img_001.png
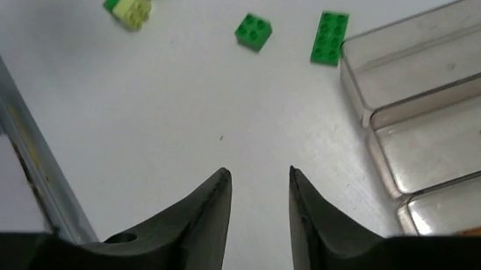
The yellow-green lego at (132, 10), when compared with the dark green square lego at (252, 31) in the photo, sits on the left.
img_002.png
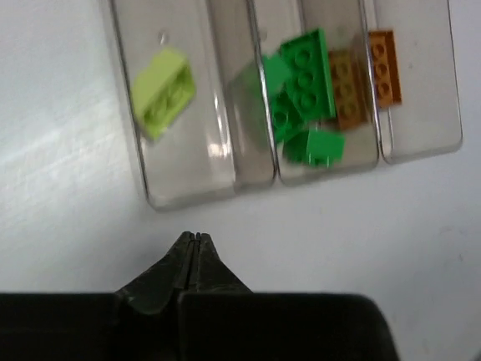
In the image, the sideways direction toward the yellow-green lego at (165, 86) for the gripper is left.
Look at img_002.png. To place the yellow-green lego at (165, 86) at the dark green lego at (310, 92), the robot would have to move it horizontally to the right in the image.
